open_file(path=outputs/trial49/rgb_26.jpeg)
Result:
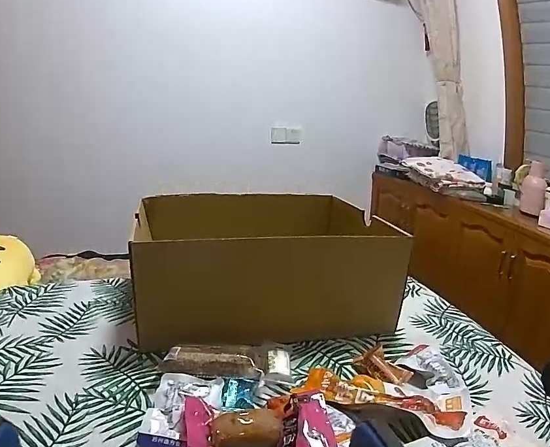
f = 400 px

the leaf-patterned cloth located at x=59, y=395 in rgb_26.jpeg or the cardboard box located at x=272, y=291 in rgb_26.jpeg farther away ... the cardboard box
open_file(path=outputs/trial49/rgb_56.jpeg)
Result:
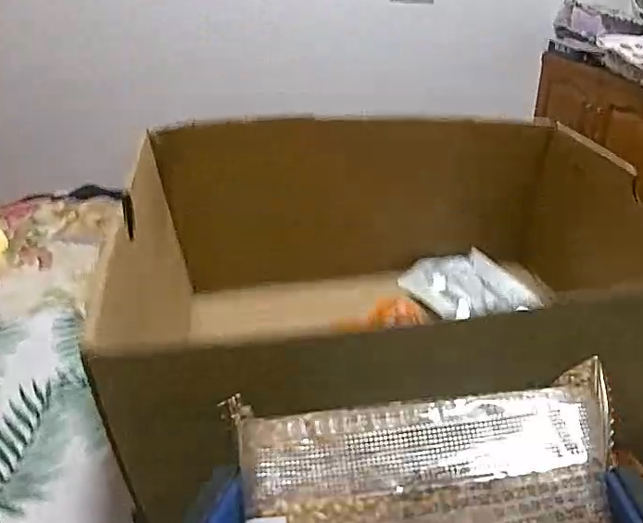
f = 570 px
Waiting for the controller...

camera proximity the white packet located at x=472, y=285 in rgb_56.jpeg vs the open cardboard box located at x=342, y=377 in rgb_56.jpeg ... the open cardboard box
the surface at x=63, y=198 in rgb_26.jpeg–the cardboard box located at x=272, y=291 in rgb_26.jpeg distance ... 1.95 m
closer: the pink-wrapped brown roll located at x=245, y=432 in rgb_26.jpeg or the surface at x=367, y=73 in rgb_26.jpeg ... the pink-wrapped brown roll located at x=245, y=432 in rgb_26.jpeg
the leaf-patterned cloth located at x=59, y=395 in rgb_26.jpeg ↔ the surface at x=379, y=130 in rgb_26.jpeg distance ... 2.46 m
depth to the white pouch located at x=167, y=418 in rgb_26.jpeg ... 0.28 m
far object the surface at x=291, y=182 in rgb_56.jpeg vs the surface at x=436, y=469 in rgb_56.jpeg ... the surface at x=291, y=182 in rgb_56.jpeg
